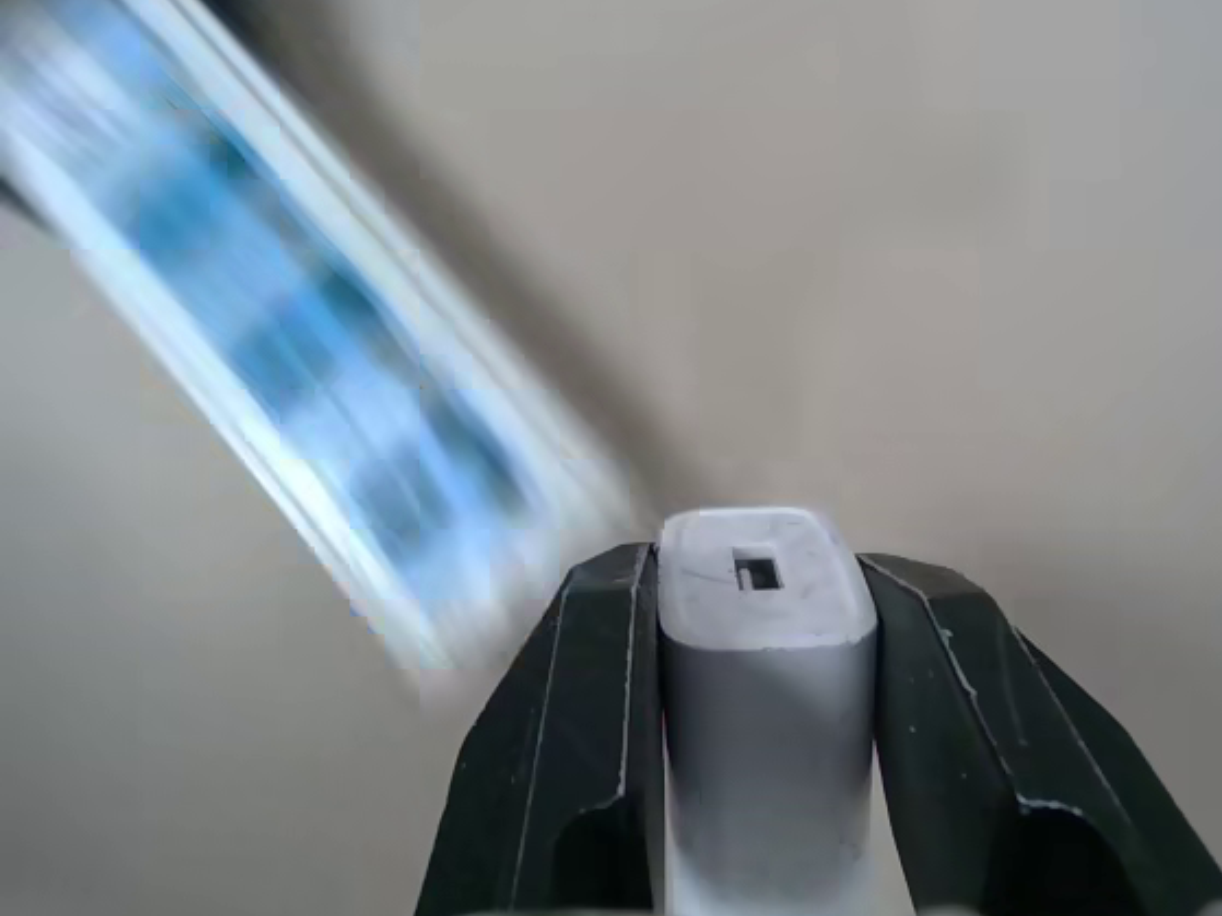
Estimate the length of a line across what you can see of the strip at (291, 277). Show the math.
Physical size ≈ 5.5 cm
Edges: (178, 379), (377, 202)
Size in the image = √((377 - 178)² + (379 - 202)²) = 266 px
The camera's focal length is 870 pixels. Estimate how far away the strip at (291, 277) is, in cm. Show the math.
Depth = focal length · physical size / size in the image = 870 · 5.5 / 266 = 18.0 cm
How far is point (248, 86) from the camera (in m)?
0.18
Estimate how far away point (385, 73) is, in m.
0.19
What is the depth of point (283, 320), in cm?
17.2
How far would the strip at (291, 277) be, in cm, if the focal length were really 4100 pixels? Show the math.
Depth = focal length · physical size / size in the image = 4100 · 5.5 / 266 = 84.8 cm
